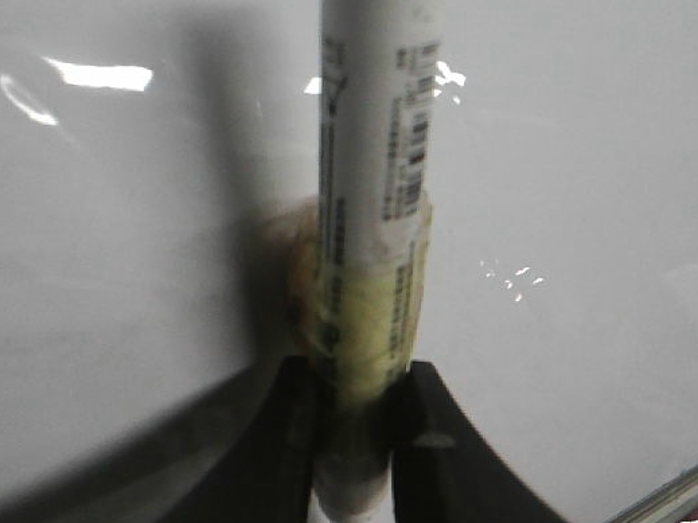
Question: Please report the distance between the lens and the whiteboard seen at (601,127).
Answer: It's roughly 16.5 centimetres from the lens.

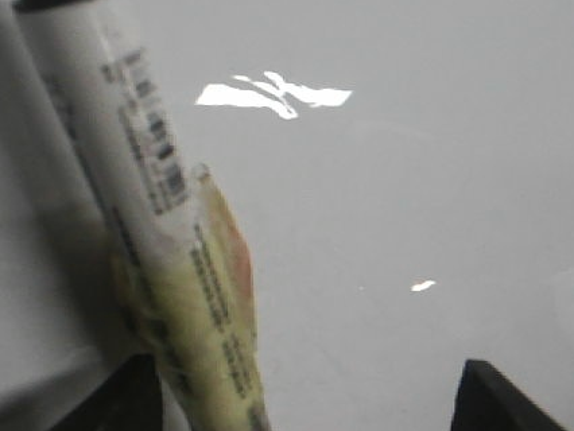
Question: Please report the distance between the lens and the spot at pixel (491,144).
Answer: It's roughly 21.2 centimetres from the lens.

